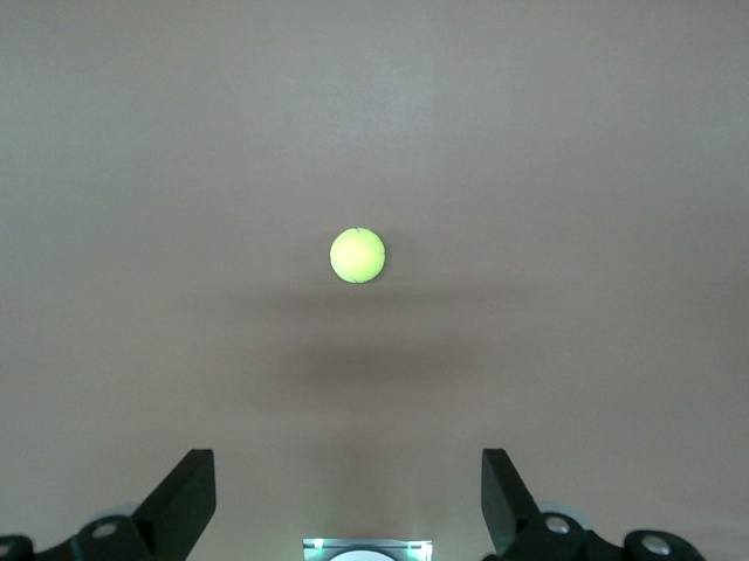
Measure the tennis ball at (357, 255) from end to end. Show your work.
Actual span ≈ 6.4 cm
Edge pixels: (357, 228), (357, 282)
Span in the image = 282 − 228 = 54 px
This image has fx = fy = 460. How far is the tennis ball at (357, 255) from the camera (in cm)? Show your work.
Depth = focal length × actual span / span in the image = 460 × 6.4 / 54 = 54.5 cm
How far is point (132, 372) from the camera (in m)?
0.62
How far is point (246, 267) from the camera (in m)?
0.58
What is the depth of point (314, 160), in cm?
55.1
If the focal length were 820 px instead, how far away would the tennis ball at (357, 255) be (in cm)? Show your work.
Depth = focal length × actual span / span in the image = 820 × 6.4 / 54 = 97.2 cm
